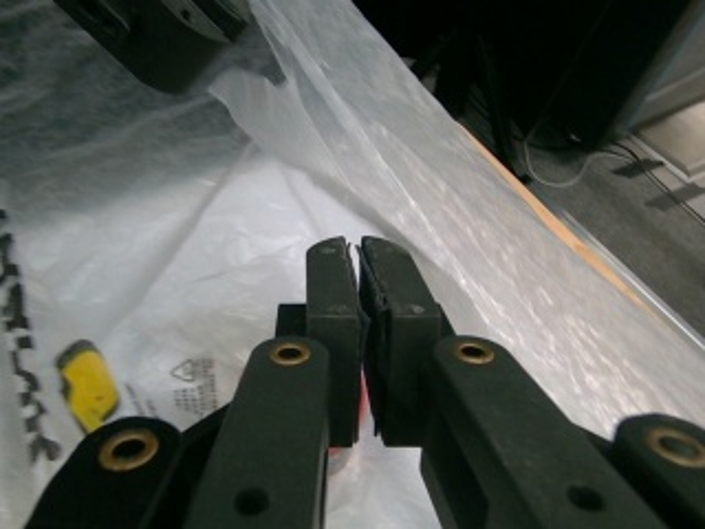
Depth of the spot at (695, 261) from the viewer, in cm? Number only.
139.7
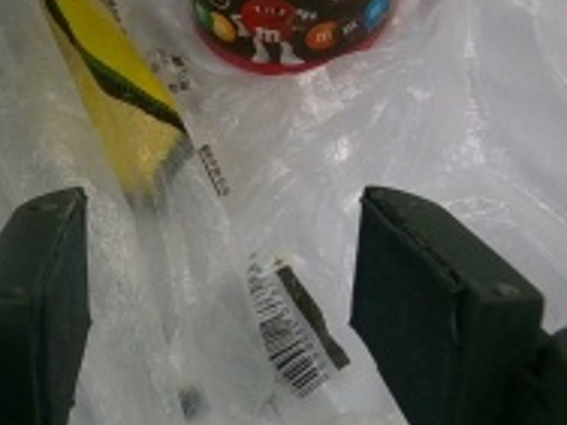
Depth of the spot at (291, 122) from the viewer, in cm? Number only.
17.8
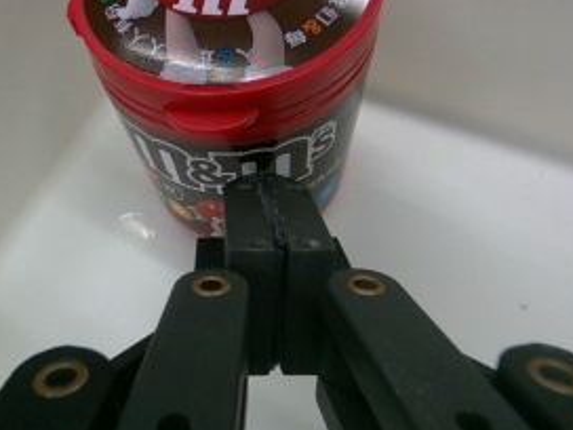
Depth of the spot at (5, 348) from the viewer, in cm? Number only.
13.2
